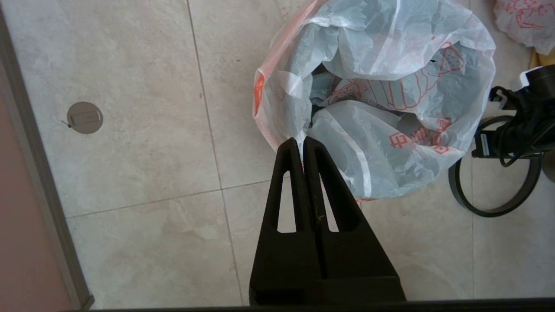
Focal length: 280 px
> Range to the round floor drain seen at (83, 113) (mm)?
524mm.
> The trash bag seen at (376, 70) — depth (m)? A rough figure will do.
About 0.34m.
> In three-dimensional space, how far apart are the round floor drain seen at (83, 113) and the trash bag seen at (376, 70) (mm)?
It's about 518mm.
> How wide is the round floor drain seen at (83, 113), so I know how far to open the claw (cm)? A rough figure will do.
6cm wide.
